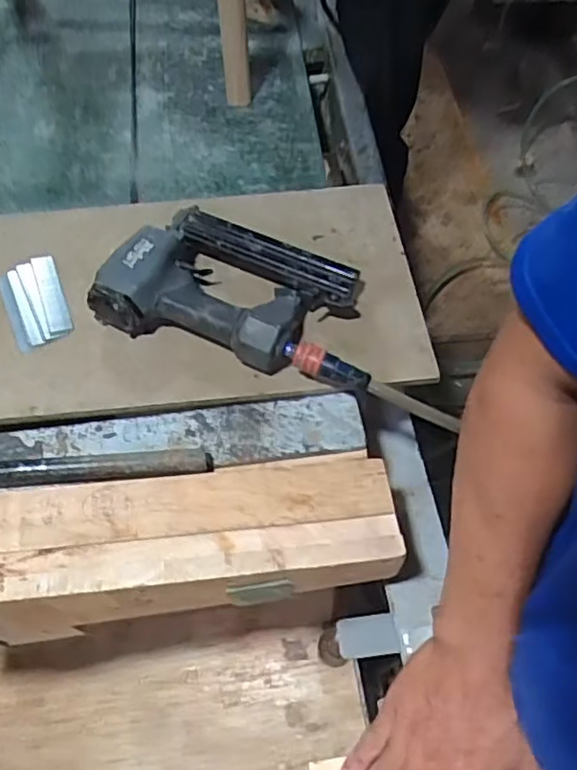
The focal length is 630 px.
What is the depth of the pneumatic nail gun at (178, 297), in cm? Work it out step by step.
Edges: (134, 234), (351, 317)
True size ≈ 23.9 cm
Size in pixels = √((351 - 134)² + (317 - 234)²) = 232 px
Depth = focal length · true size / size in pixels = 630 · 23.9 / 232 = 64.9 cm
